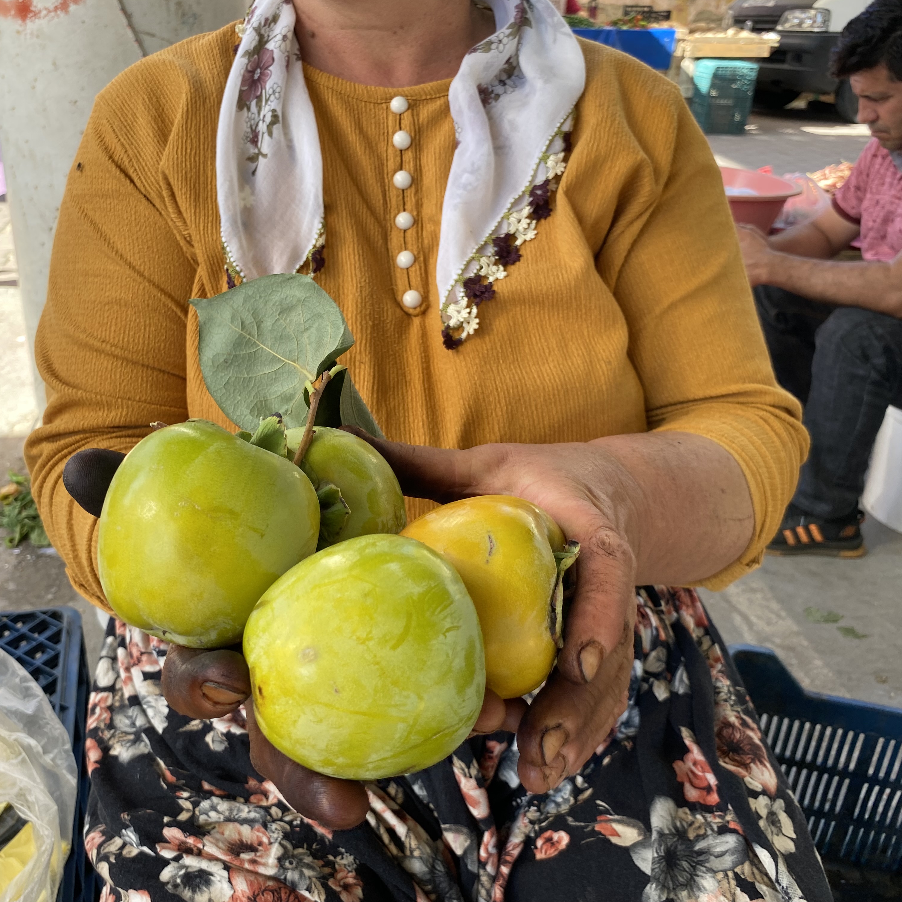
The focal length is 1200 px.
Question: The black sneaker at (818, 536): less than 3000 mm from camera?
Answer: yes

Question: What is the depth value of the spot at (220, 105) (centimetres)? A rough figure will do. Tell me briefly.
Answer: Measured from the camera, the spot at (220, 105) is 148 cm away.

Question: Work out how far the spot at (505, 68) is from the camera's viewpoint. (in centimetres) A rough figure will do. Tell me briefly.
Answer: The distance between the lens and the spot at (505, 68) is 151 cm.

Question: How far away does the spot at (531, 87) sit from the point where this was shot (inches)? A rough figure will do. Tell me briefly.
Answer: Looking through the camera, the spot at (531, 87) is about 59 in away.

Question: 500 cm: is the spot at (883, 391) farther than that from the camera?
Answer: no

